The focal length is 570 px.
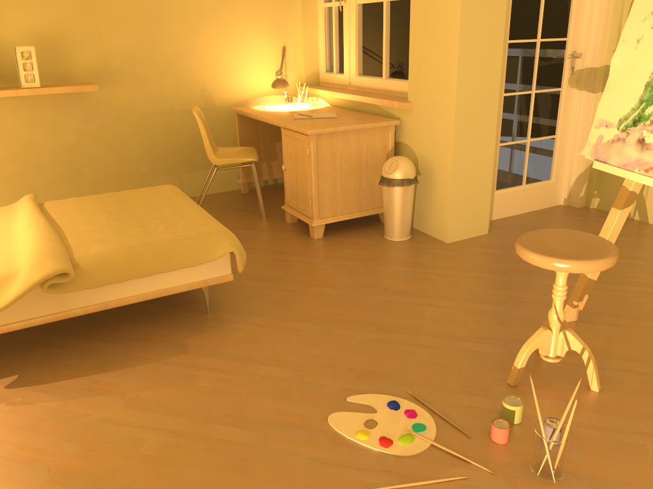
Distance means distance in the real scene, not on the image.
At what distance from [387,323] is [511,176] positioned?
1884mm

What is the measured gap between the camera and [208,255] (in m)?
2.56

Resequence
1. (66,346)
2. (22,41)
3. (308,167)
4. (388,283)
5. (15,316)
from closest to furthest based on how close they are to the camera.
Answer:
1. (15,316)
2. (66,346)
3. (388,283)
4. (308,167)
5. (22,41)

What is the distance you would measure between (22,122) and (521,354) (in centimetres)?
367

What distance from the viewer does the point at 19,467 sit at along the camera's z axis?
1.81 metres

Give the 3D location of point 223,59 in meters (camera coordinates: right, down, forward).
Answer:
(-0.83, -1.49, 4.55)

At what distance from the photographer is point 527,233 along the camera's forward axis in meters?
2.14

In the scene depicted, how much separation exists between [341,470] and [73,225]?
1813mm

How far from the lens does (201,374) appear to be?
2.28 m

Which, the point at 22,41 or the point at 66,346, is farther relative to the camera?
the point at 22,41

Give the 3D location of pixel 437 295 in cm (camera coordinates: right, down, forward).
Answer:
(57, 26, 291)

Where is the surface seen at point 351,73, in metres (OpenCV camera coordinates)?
(0.19, -1.35, 4.45)

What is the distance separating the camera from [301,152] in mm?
3651

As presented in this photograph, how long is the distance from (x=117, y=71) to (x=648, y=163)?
11.8ft

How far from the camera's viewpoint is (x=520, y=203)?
409cm

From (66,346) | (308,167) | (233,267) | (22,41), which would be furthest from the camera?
(22,41)

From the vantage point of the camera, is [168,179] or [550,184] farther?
[168,179]

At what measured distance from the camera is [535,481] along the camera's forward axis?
1705 millimetres

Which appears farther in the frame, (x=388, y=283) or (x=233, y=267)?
(x=233, y=267)

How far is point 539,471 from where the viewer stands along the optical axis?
5.58 feet

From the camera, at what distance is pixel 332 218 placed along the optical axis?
3740 millimetres

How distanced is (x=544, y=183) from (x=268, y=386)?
286cm

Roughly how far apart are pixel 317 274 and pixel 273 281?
0.25m
